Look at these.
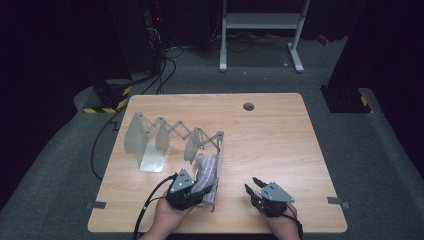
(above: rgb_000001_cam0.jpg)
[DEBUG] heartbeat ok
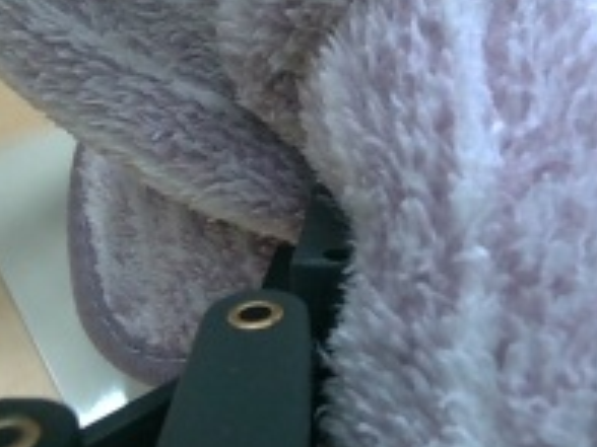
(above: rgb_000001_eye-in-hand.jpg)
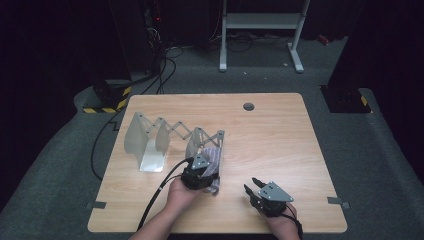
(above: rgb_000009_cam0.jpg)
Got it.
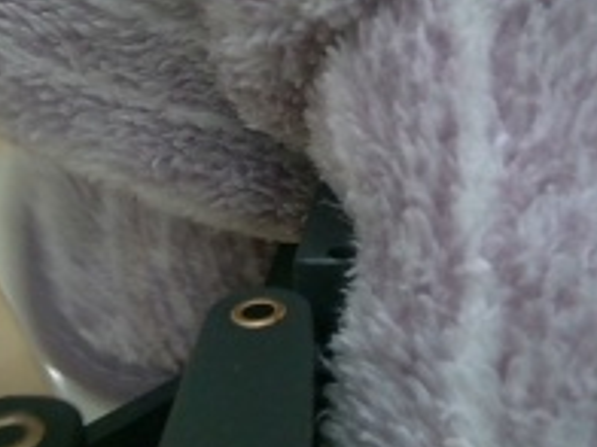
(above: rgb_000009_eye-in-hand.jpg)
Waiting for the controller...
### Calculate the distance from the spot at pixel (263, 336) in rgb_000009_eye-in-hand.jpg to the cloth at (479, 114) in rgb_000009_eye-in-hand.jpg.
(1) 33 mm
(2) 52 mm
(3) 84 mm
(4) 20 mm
(1)

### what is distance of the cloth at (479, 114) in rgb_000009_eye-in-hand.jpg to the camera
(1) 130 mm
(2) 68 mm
(2)

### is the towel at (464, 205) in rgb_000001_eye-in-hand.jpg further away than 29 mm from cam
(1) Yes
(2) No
(1)

